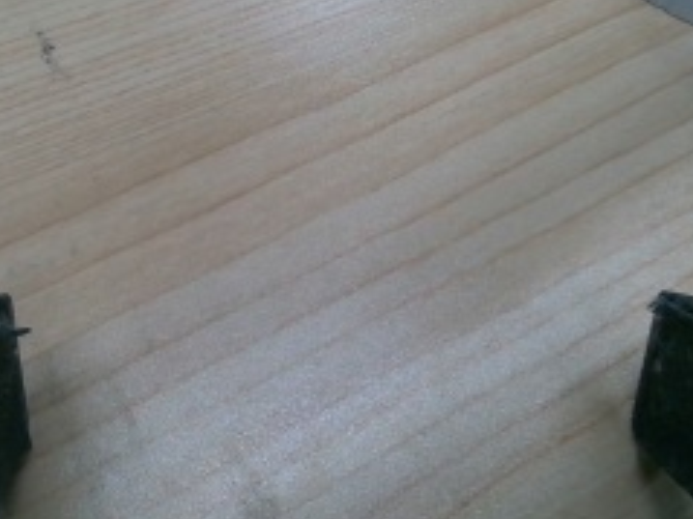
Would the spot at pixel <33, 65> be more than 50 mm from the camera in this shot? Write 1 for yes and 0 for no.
1
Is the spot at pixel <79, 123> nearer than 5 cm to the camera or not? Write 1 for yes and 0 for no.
0
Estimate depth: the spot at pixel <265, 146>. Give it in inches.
4.7 in
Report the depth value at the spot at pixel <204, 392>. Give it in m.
0.096 m
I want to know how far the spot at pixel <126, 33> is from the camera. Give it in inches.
5.1 in
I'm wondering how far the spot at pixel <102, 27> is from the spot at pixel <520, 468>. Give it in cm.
11.7 cm
